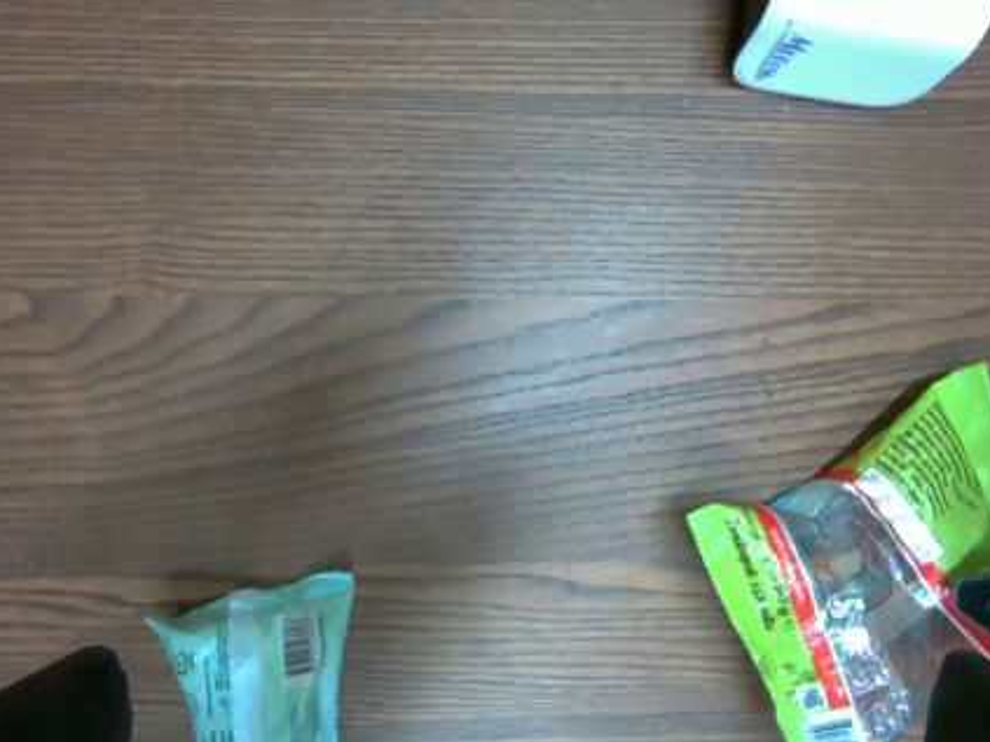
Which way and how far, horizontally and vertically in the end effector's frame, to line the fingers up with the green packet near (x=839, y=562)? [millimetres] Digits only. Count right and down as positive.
(+139, +126)

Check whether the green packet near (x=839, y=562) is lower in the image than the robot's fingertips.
no

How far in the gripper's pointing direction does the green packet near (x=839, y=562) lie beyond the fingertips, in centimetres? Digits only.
19.8

